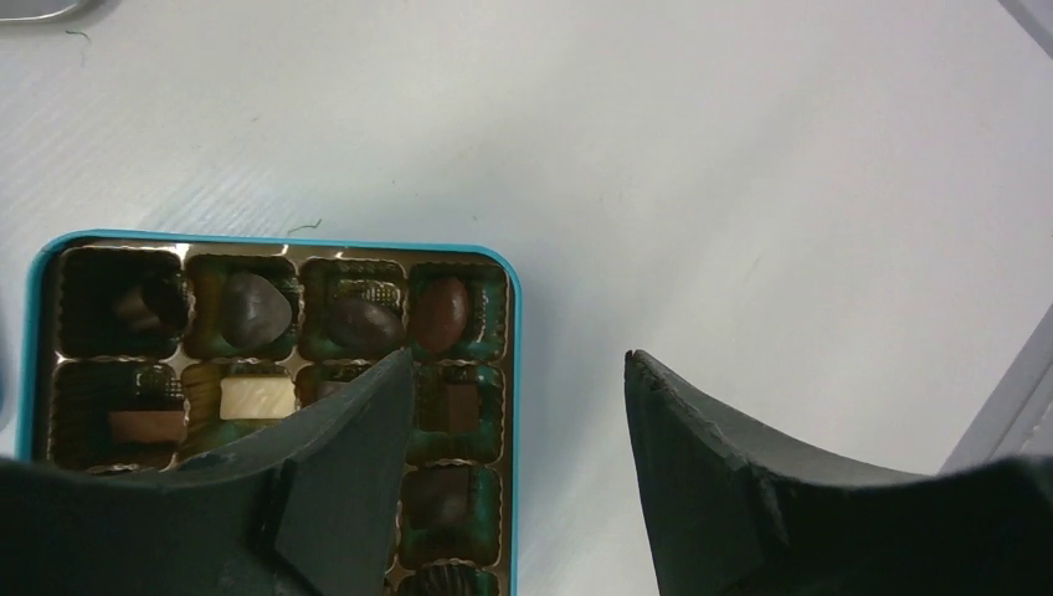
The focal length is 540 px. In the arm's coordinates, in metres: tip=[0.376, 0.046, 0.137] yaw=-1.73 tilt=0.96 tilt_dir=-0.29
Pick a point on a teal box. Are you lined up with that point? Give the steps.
Teal box: pixel (99, 365)
Spot straight below the gripper: (485, 350)
Offset right in the picture ~ -0.147 m
Offset up in the picture ~ -0.005 m
Picture right, in the arm's axes = (cos(yaw), sin(yaw)) = (cos(-1.73), sin(-1.73)) = (-0.159, -0.987)
Picture up, in the arm's axes = (-sin(yaw), cos(yaw)) = (0.987, -0.159)
Move = offset right * picture right + offset up * picture up = -0.147 * (-0.159, -0.987) + (-0.005) * (0.987, -0.159) = (0.018, 0.146) m
Target = tip + move = (0.376, 0.046) + (0.018, 0.146) = (0.394, 0.192) m
Length of the move = sqrt(0.018**2 + 0.146**2) = 0.147 m
Lined up (within 0.02 m)? 0.147 >= 0.02, so no
